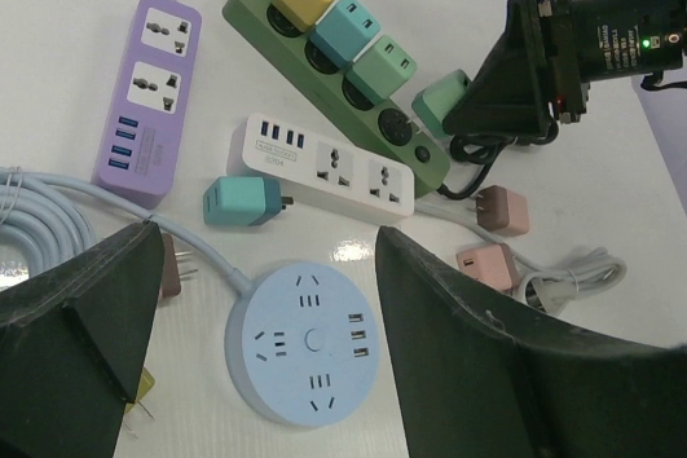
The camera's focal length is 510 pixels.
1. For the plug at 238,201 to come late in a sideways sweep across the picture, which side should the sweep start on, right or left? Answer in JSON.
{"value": "right"}
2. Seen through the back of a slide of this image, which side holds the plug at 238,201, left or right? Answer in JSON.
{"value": "right"}
